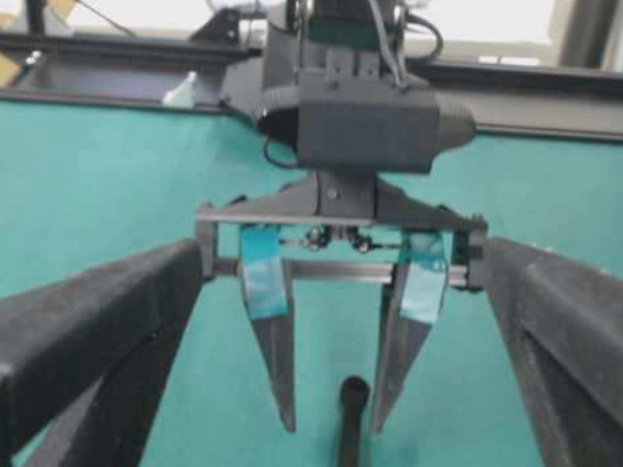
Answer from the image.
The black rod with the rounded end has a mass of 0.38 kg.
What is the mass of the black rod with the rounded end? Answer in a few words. 0.38 kg
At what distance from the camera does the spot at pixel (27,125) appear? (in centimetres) ~84.9 centimetres.
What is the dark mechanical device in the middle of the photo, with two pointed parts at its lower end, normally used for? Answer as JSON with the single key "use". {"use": "gripping and moving objects"}
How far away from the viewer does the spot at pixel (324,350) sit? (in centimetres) ~55.6 centimetres.
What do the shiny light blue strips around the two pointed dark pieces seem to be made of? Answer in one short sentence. They seem to be made of plastic tape.
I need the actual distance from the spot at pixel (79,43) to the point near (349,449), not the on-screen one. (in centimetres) ~71.4 centimetres.
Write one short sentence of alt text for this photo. A dark two-fingered robot gripper faces the camera above a green surface.
